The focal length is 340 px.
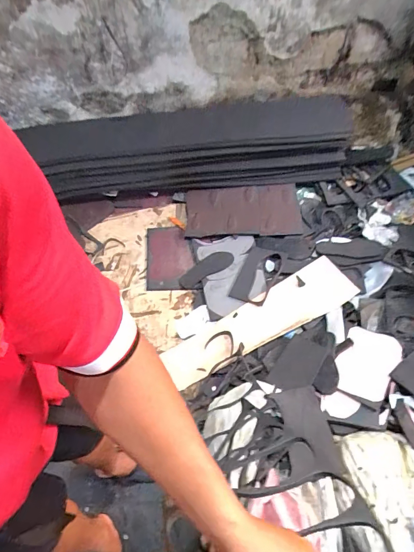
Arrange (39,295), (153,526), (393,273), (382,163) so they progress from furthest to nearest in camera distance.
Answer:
1. (382,163)
2. (393,273)
3. (153,526)
4. (39,295)

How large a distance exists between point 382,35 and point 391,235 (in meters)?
0.748

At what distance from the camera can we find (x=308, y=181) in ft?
4.974

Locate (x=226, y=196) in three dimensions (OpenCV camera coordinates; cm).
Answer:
(8.9, -37.2, 156.8)

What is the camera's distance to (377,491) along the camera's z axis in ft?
2.603

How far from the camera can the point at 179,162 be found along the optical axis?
5.124 feet

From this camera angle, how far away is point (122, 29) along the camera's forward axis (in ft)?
4.995

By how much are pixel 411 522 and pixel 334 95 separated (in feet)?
5.173

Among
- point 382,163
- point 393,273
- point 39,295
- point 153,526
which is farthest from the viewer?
point 382,163

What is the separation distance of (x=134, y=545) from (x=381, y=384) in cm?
89.1

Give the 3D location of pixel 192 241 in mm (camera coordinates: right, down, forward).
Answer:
(-69, -160, 1554)

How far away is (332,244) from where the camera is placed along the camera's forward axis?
4.489 feet

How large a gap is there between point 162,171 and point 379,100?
105.6 centimetres

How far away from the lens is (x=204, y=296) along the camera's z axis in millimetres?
1415

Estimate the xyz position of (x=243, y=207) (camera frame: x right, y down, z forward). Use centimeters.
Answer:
(16.5, -31.1, 152.8)

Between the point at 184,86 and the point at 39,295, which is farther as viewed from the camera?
the point at 184,86

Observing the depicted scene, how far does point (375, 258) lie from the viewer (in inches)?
50.95

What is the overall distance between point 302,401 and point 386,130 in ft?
4.289

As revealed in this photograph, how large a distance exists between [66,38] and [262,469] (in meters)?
1.932

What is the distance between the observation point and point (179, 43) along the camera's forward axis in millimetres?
1412

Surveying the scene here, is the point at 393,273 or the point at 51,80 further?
the point at 51,80

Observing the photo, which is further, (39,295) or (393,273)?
(393,273)

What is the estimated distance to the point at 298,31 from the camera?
1.250 metres
